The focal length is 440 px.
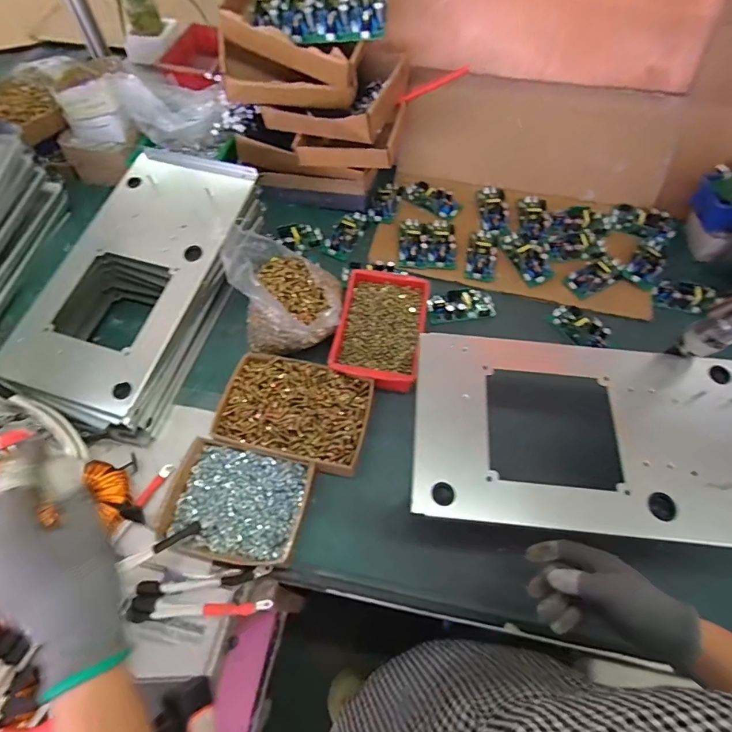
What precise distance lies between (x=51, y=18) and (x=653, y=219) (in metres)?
1.535

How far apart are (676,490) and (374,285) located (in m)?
0.496

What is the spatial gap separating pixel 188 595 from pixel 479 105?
41.78 inches

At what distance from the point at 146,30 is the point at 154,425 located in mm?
943

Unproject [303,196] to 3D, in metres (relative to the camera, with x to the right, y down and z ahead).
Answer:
(-0.124, -0.337, 0.877)

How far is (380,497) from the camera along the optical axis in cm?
61.5

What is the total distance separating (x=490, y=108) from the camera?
0.950 meters

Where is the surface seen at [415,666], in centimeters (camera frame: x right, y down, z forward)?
(6.9, 41.5, 61.0)

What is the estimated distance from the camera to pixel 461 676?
19.29 inches

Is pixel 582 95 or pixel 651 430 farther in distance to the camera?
pixel 582 95

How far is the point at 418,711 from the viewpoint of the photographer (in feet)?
1.624

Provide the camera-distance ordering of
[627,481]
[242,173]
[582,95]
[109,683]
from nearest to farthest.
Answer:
[109,683]
[627,481]
[242,173]
[582,95]

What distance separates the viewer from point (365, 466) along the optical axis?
0.627 meters

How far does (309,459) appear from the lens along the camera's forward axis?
1.958ft

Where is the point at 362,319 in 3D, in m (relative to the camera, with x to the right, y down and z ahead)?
(-0.006, -0.076, 0.713)

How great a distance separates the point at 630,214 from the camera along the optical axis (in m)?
0.849

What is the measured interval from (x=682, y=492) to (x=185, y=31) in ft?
4.386

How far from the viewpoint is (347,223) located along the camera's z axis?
84.3cm

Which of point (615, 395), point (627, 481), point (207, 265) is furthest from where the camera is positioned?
point (207, 265)

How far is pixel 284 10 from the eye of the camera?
0.688m

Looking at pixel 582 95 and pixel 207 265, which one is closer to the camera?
pixel 207 265

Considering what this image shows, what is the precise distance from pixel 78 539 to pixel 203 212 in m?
0.575
